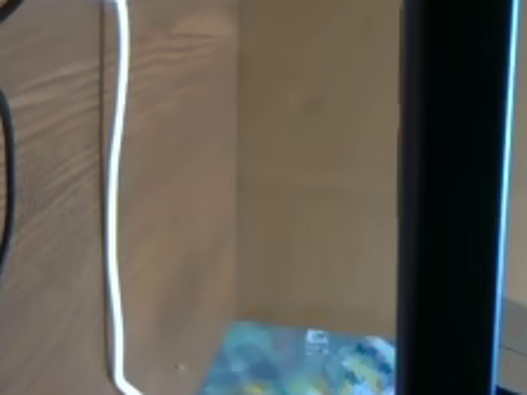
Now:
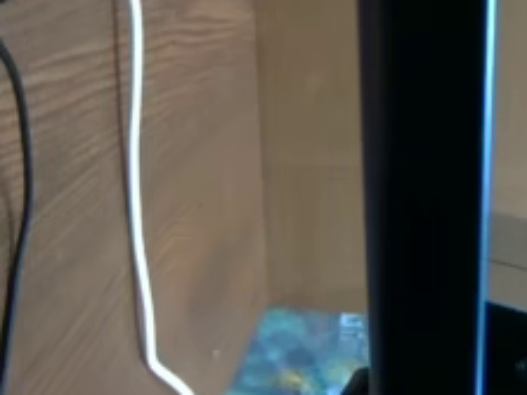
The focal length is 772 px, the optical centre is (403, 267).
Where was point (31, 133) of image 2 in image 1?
[15, 156]
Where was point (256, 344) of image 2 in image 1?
[221, 356]
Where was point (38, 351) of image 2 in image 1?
[7, 374]
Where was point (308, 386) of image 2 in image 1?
out of view
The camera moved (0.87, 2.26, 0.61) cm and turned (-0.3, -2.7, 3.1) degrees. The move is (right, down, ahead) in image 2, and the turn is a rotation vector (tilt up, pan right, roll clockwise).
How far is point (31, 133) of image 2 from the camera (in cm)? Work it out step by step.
Match in image 1: (15, 156)
Lens distortion: small
Without the rotation = (15, 156) rotated by (0.3, 2.7, -3.1) degrees = (54, 174)
Parallax in y = 174 − 133 = 41 px
Pixels from centre = 174 − 267 = -93 px
Depth = (focal length × move down − pixels from centre × move ahead) ÷ parallax = (772 × 2.26 − (-93) × 0.61) ÷ 41 = (1744.72 − (-56.73)) ÷ 41 = 1801.45 ÷ 41 = 43.9 cm
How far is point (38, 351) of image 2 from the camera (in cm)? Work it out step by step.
Match in image 1: (7, 374)
Lens distortion: small
Without the rotation = (7, 374) rotated by (0.3, 2.7, -3.1) degrees = (58, 387)
Parallax in y = 387 − 351 = 36 px
Pixels from centre = 387 − 267 = 120 px
Depth = (focal length × move down − pixels from centre × move ahead) ÷ parallax = (772 × 2.26 − 120 × 0.61) ÷ 36 = (1744.72 − 73.2) ÷ 36 = 1671.52 ÷ 36 = 46.4 cm
